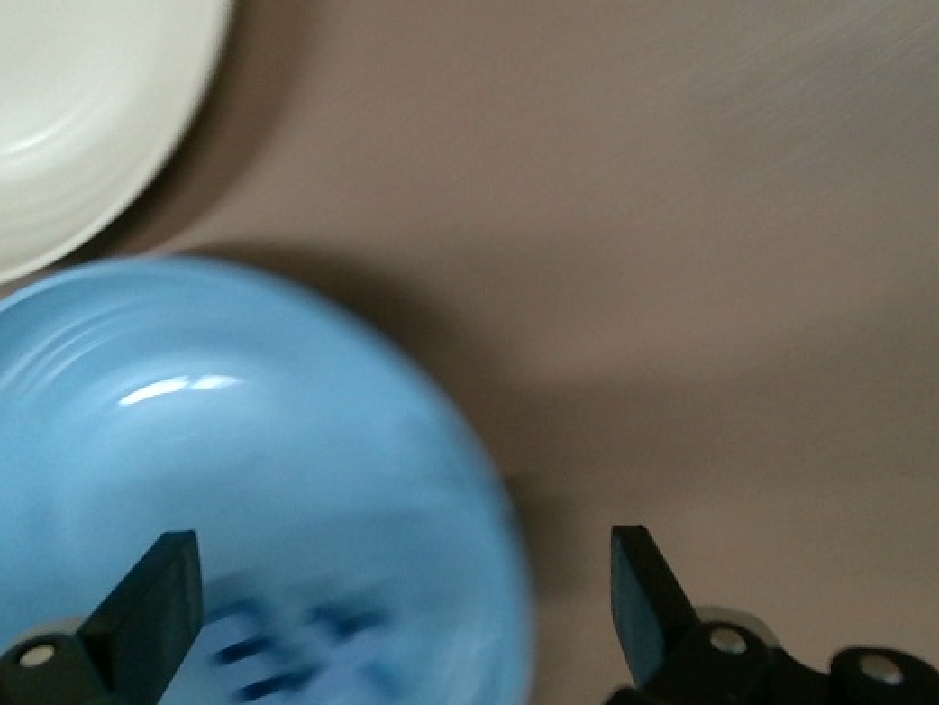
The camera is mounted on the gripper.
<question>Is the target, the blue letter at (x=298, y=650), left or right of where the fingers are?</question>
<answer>left</answer>
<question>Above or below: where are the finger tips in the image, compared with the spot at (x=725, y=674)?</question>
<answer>above</answer>
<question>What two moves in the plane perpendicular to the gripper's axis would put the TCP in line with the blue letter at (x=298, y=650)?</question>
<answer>left by 0.039 metres and down by 0.064 metres</answer>
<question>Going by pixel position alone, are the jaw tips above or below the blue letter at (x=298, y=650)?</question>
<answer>above</answer>
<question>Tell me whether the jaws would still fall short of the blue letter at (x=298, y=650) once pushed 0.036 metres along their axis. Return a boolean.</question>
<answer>true</answer>
